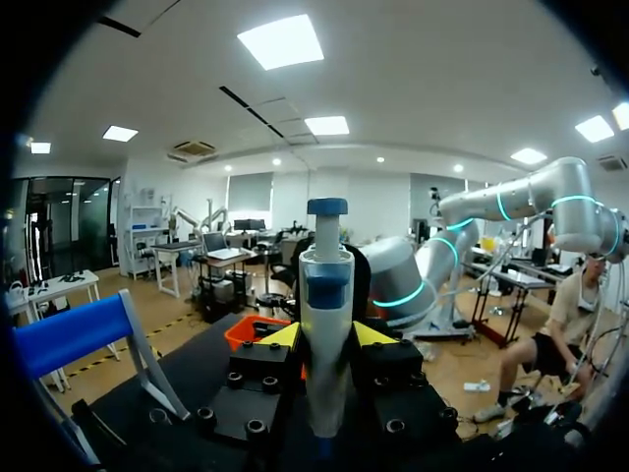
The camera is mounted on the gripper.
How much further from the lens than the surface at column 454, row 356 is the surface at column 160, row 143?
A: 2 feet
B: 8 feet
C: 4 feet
C
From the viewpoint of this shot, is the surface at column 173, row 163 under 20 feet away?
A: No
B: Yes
B
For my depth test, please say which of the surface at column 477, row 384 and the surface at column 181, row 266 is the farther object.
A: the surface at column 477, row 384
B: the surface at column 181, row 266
B
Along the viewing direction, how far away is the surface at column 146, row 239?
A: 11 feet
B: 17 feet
A
